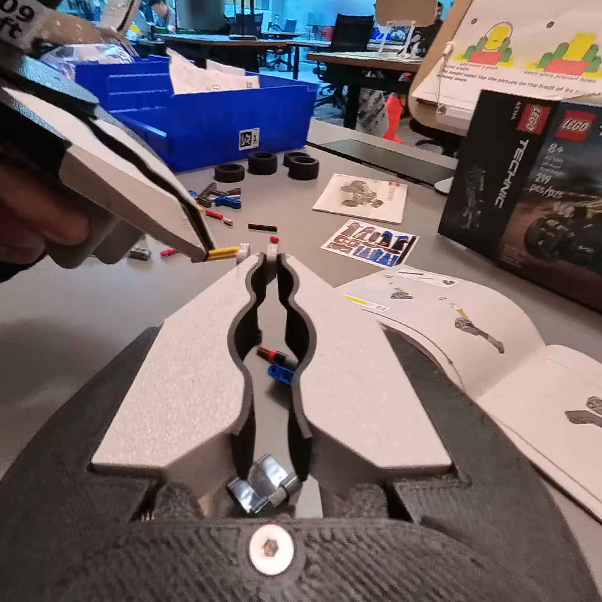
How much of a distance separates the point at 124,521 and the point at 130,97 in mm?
712

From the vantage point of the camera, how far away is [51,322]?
0.251 m

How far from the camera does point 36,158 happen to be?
0.437ft

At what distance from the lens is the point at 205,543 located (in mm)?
50

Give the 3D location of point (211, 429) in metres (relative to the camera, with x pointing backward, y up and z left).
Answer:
(-0.069, -0.024, 0.017)

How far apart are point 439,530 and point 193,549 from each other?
0.118 ft

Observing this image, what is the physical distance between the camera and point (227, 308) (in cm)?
10.0

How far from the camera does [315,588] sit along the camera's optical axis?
4.7 cm

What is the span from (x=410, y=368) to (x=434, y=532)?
0.036 meters

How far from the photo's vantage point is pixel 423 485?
6.4cm

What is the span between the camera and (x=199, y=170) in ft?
1.754

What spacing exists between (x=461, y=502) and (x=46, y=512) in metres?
0.065

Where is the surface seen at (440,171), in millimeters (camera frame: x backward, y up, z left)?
(-608, 208, -218)

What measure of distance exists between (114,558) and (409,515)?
0.043 meters

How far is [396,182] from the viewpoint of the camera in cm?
55.1

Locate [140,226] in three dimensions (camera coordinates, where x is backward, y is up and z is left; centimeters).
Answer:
(-14.4, 3.0, 6.6)

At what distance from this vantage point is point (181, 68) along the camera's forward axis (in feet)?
2.097

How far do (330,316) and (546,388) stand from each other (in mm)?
204
